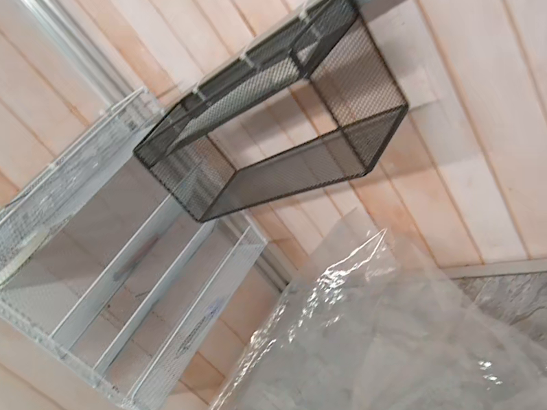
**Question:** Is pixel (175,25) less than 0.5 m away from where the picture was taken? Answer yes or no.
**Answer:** no

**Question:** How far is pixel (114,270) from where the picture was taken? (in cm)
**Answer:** 69.6 cm

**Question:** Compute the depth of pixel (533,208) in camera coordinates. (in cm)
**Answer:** 55.9 cm

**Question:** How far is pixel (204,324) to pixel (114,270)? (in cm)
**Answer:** 15.7 cm

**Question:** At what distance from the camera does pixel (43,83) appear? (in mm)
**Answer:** 736 mm

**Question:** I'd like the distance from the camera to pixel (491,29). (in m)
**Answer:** 0.461 m

